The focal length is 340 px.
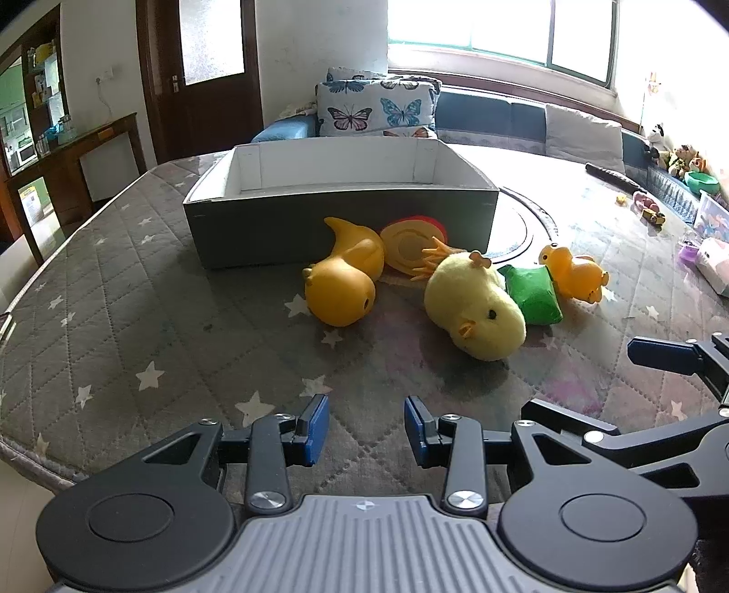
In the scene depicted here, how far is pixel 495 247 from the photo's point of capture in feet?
1.078

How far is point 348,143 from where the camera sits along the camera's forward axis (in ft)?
1.288

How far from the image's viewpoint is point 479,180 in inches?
11.86

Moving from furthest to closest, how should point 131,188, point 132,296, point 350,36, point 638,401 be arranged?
point 350,36, point 131,188, point 132,296, point 638,401

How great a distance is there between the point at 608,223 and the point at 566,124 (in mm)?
1741

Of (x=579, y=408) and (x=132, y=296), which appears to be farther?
(x=132, y=296)

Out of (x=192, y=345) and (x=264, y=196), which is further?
(x=264, y=196)

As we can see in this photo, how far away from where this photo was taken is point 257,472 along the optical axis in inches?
2.73

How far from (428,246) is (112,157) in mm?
2753

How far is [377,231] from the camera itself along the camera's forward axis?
0.279 metres

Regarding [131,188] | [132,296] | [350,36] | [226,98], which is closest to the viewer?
[132,296]

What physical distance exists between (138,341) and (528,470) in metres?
0.268

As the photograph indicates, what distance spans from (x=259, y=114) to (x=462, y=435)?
7.316 feet

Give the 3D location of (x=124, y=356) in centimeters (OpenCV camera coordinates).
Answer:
(-18.7, 2.7, 21.1)

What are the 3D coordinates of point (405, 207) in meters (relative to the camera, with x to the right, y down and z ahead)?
(0.031, -0.093, 0.268)

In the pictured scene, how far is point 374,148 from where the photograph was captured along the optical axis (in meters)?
0.401

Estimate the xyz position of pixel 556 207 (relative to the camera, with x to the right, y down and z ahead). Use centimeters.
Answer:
(27.6, -16.5, 41.8)

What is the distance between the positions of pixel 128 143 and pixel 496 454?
9.045ft

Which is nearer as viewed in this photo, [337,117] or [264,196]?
[264,196]

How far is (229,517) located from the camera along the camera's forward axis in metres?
0.053

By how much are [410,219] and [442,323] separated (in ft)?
0.301

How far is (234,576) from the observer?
0.129ft

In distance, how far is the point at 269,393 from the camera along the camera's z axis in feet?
0.643
